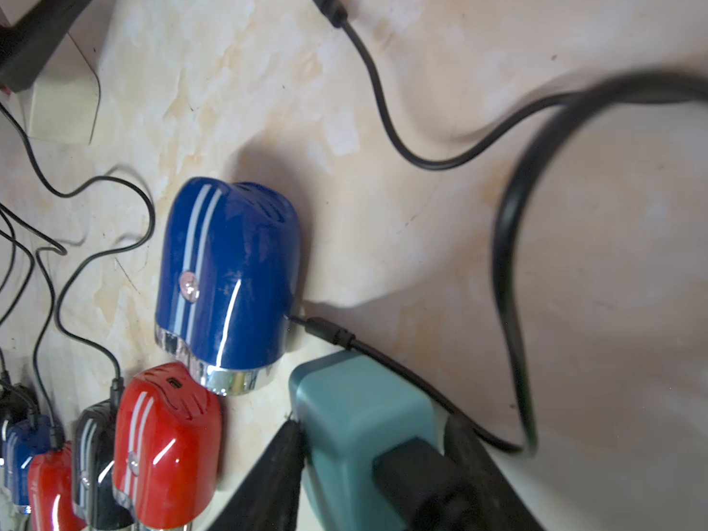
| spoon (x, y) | Not visible |
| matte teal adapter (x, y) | <358, 414> |
